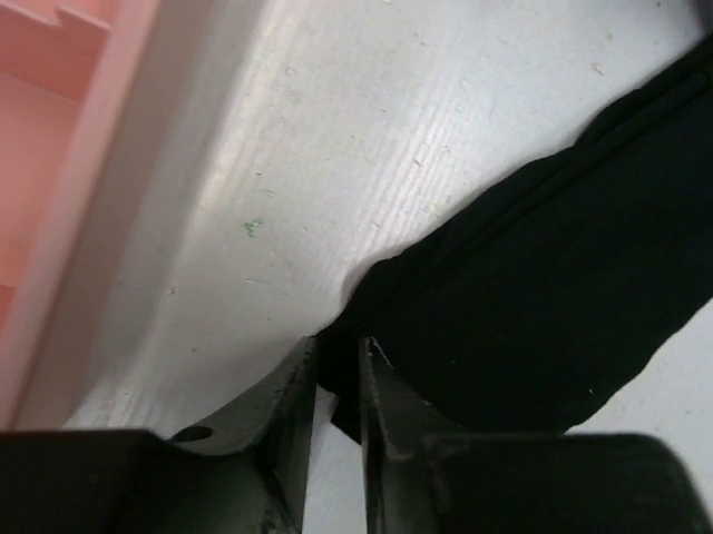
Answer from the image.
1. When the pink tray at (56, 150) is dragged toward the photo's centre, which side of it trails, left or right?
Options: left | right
left
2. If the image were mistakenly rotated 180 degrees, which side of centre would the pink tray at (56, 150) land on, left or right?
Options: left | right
right
